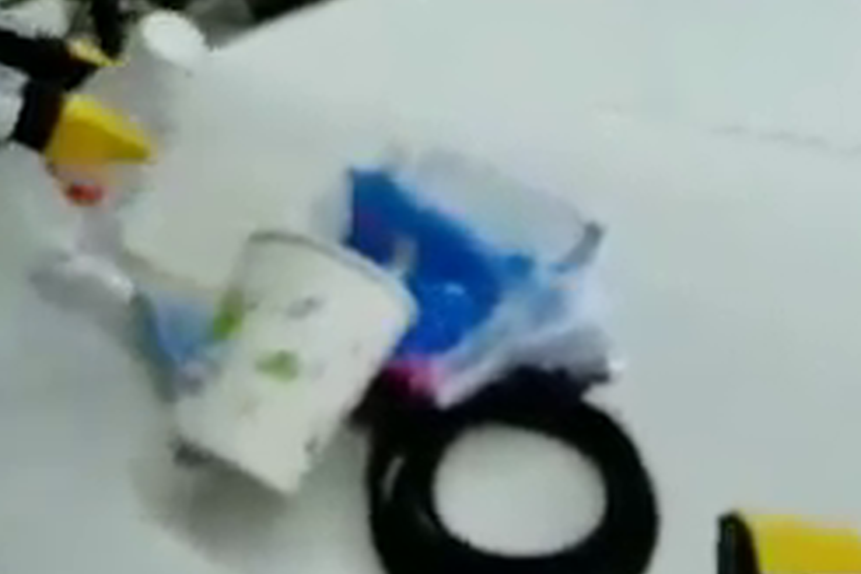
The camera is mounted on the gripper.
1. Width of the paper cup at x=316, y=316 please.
~2.2 inches
